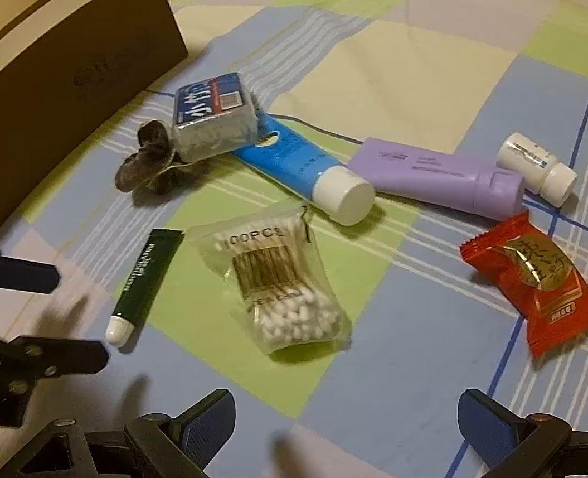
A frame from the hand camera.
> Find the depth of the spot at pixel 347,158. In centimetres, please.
About 27.4 centimetres
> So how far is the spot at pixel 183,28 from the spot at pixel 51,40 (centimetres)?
About 20.5 centimetres
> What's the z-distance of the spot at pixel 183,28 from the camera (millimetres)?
About 465 millimetres
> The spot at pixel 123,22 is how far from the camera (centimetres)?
About 33.8 centimetres
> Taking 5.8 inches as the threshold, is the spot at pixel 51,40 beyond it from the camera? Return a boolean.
True
